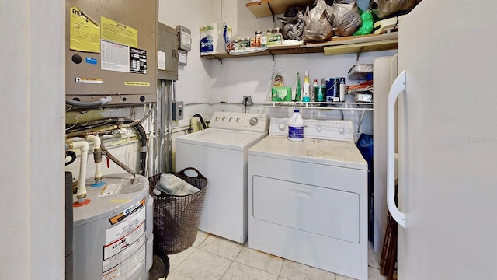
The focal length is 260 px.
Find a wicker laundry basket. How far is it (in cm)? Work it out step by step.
Location: (177, 214)
Opposite edges: (166, 254), (189, 167)
Apparent size = sqrt((189 - 166)^2 + (254 - 167)^2) = 90 px
Actual size ≈ 63.9 cm
Depth = focal length * actual size / apparent size = 260 * 63.9 / 90 = 184.6 cm
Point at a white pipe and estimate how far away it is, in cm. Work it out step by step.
Location: (81, 168)
Opposite edges: (80, 141), (82, 202)
Apparent size = sqrt((82 - 80)^2 + (202 - 141)^2) = 61 px
Actual size ≈ 30.9 cm
Depth = focal length * actual size / apparent size = 260 * 30.9 / 61 = 131.7 cm
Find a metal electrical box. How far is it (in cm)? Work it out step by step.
Location: (167, 52)
Opposite edges: (165, 25), (168, 79)
Apparent size = sqrt((168 - 165)^2 + (79 - 25)^2) = 54 px
Actual size ≈ 43.8 cm
Depth = focal length * actual size / apparent size = 260 * 43.8 / 54 = 210.9 cm
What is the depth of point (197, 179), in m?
2.071
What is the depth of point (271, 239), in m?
1.873
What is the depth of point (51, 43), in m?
0.701
